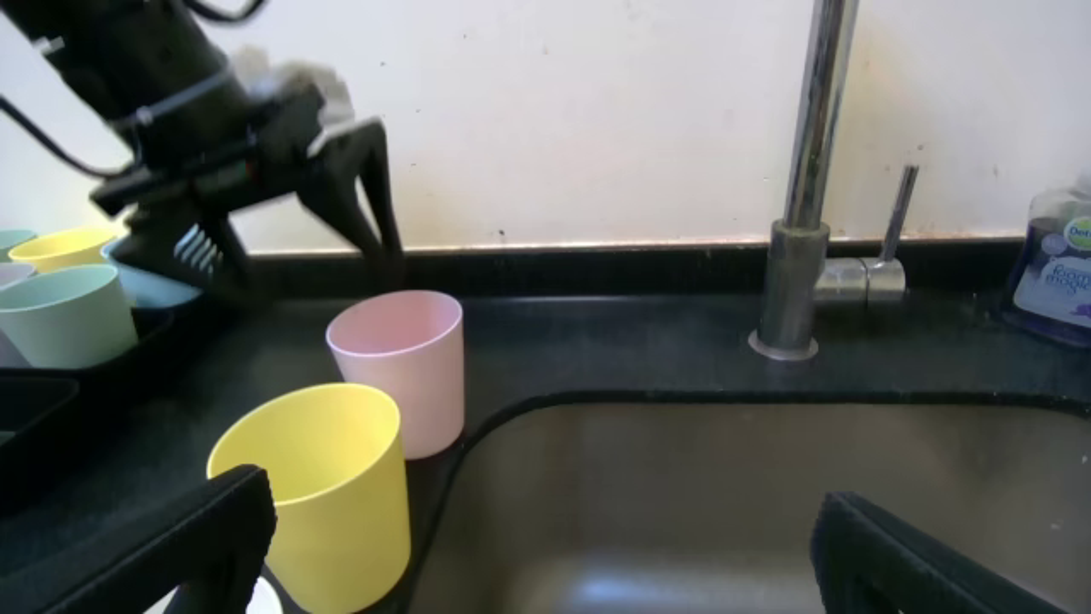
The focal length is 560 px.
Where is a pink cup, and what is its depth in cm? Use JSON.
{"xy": [401, 369], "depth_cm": 29.4}
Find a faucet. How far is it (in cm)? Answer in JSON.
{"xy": [819, 171], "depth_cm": 35.2}
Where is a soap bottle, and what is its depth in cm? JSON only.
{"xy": [1056, 256], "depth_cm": 39.2}
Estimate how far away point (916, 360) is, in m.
0.392
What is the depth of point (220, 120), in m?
0.250
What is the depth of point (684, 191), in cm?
47.2
